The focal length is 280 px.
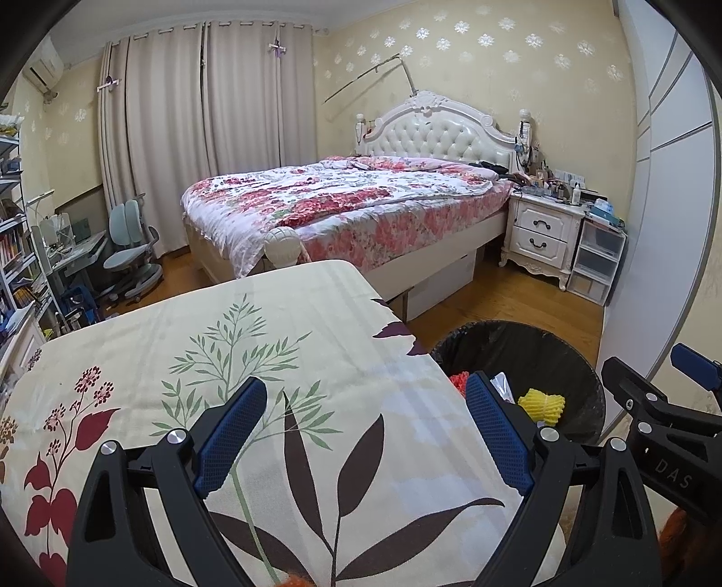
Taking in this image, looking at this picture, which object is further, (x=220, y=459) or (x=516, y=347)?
(x=516, y=347)

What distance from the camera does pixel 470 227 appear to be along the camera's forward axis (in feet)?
4.368

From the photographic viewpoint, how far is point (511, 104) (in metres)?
1.510

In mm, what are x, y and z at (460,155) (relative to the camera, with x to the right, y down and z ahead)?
(822, -1245, 1976)

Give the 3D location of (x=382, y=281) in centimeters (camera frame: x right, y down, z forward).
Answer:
(7.3, -8.1, 100.6)

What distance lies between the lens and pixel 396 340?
0.984 ft

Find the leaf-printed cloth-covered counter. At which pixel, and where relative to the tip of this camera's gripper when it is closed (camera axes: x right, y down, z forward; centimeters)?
(217, 352), offset (-16.6, 2.1, 15.2)

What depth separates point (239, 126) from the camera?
2.245 meters

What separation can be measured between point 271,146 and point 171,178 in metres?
1.163

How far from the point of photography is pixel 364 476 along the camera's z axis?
0.171 meters

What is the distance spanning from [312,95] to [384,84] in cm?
93.9

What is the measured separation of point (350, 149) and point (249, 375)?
3271 millimetres

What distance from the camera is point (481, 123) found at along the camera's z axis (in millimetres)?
1726

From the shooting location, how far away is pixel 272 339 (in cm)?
30.2

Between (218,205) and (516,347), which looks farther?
(218,205)

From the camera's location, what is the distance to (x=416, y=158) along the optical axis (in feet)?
5.593

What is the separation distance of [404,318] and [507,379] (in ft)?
2.970

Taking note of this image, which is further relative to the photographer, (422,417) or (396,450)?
(422,417)
